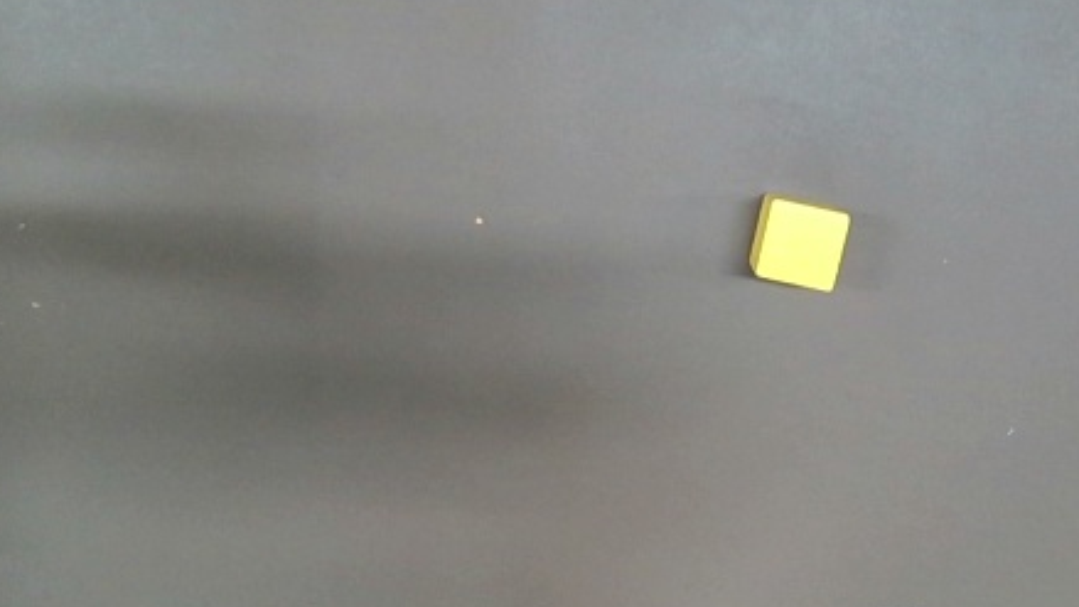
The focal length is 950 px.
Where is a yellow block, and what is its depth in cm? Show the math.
Pixel: (797, 244)
Edge pixels: (754, 235), (840, 253)
Apparent size = √((840 - 754)² + (253 - 235)²) = 88 px
True size ≈ 5.5 cm
Depth = focal length · true size / apparent size = 950 · 5.5 / 88 = 59.4 cm
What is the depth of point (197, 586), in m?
0.690
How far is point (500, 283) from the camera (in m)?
0.644
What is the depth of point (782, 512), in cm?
66.8
